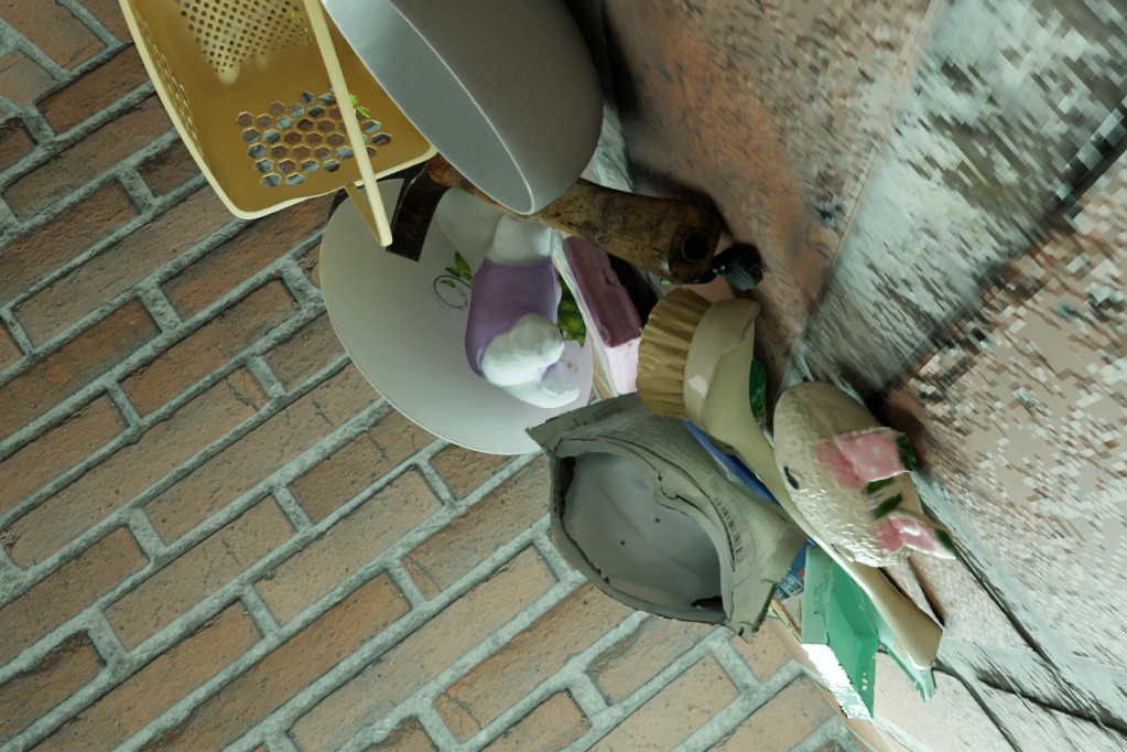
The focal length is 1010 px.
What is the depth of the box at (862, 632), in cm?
68.2
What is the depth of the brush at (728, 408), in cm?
50.5
